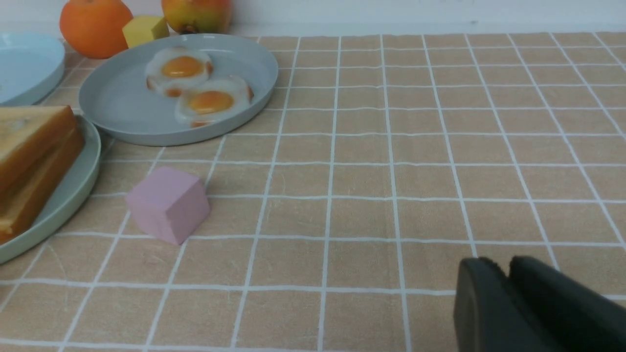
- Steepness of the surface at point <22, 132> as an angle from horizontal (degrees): 4
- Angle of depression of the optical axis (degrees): 41
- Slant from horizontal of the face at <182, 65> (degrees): 6
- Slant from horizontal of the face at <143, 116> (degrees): 1
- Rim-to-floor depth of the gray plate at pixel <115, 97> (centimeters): 1.7
